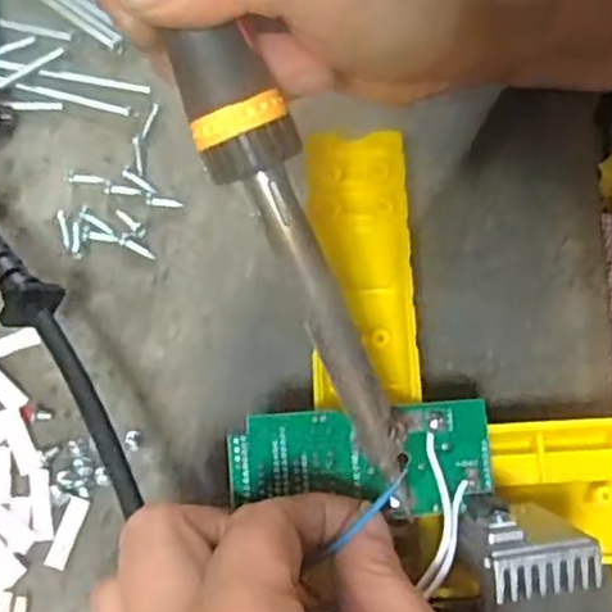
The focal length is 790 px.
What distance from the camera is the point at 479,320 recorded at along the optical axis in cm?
27.6

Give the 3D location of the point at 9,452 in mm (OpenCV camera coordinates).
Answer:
(-98, 50, 264)

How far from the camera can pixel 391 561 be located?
193 mm

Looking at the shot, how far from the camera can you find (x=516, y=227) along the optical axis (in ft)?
0.937

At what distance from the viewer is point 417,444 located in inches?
9.05

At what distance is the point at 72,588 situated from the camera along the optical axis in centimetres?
25.3

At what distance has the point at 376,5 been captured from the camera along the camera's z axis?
0.192 m

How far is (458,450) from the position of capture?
230mm

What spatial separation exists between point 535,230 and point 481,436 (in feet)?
0.295

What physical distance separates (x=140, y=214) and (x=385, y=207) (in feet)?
0.302

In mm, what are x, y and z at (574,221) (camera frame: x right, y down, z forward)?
(99, -30, 285)

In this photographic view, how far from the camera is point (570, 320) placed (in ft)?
0.900

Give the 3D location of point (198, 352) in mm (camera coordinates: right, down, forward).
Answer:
(-37, 17, 276)

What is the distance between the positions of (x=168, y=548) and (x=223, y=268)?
121mm

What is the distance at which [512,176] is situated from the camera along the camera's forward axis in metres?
0.290
